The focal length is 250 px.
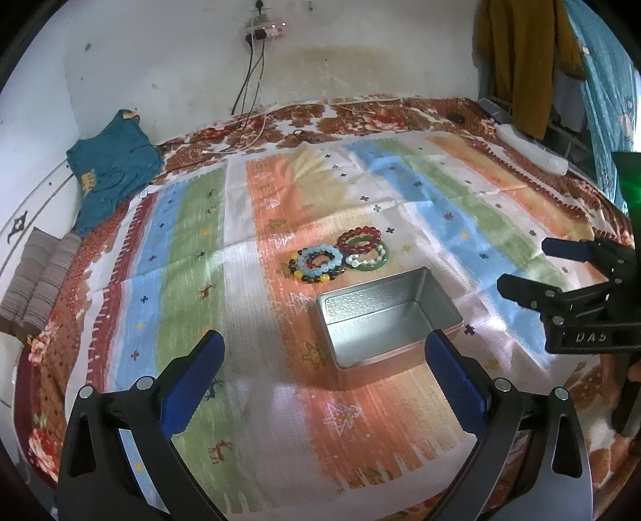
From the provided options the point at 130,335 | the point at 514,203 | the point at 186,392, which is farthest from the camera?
the point at 514,203

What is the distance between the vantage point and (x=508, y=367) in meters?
0.222

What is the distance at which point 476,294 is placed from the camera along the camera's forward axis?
31.7 centimetres

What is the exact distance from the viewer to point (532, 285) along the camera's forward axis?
114 mm

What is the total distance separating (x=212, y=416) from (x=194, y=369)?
209 millimetres

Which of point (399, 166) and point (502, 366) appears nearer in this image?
point (502, 366)

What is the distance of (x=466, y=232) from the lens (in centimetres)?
42.1

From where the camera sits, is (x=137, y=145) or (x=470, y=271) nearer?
(x=470, y=271)

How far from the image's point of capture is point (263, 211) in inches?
19.44

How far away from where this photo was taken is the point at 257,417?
8.76 inches

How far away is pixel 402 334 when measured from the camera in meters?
0.291

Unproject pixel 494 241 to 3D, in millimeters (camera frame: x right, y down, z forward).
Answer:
(333, -44, 400)

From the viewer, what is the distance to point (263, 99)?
0.866 metres

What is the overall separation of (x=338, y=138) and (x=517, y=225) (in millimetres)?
623

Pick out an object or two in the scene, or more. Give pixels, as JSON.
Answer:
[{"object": "green bangle", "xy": [375, 267]}, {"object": "cable", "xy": [246, 90]}, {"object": "teal garment", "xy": [112, 164]}, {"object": "folded striped cloth", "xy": [38, 277]}]

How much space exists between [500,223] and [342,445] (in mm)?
515

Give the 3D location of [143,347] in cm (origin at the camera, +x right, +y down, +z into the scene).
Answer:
(-27.3, 12.5, 28.1)

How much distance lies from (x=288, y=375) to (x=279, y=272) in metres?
0.168
